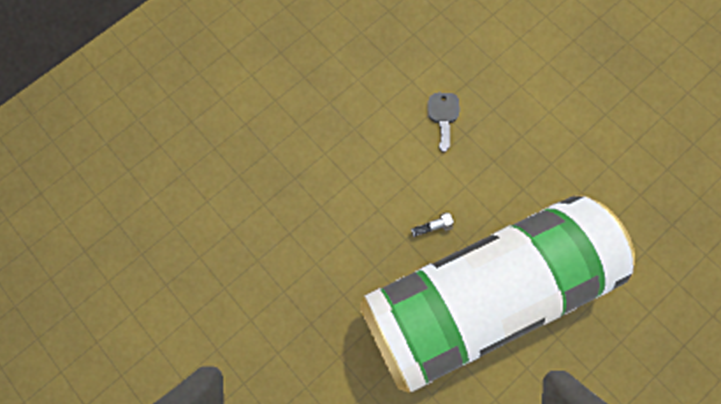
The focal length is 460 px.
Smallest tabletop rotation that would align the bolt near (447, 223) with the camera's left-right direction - 19 degrees
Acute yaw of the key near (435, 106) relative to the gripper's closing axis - 89 degrees
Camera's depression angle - 73 degrees
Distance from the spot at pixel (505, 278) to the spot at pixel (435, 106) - 12.9 cm
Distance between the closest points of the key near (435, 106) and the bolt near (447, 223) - 4.0 cm
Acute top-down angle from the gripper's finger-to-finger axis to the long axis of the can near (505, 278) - 26 degrees
